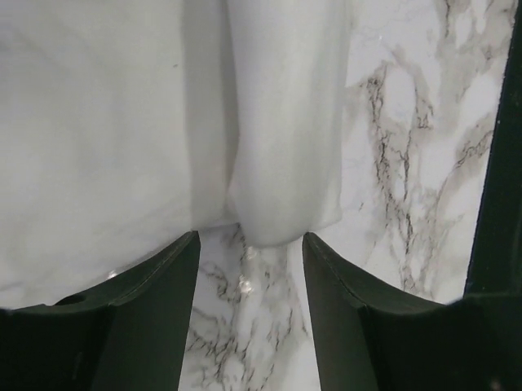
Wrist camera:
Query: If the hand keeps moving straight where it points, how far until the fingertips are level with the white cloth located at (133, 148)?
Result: 40 mm
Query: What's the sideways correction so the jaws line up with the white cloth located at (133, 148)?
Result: 58 mm to the left
